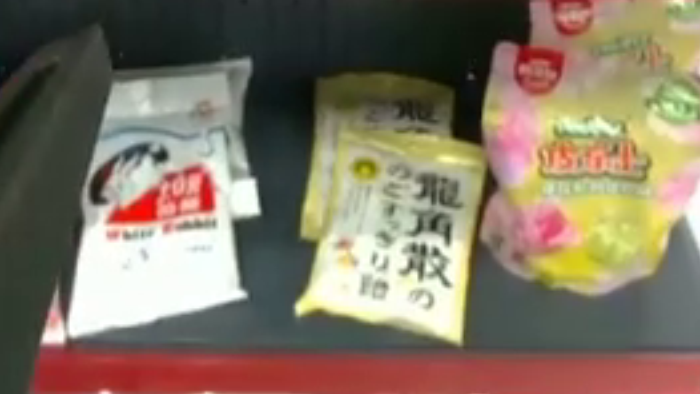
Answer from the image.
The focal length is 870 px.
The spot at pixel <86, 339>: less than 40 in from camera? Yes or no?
yes
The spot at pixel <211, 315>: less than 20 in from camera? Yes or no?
no
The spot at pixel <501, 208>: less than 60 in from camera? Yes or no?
yes
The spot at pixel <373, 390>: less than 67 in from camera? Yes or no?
yes
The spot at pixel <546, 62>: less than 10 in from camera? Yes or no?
no
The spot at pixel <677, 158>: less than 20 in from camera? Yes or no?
no
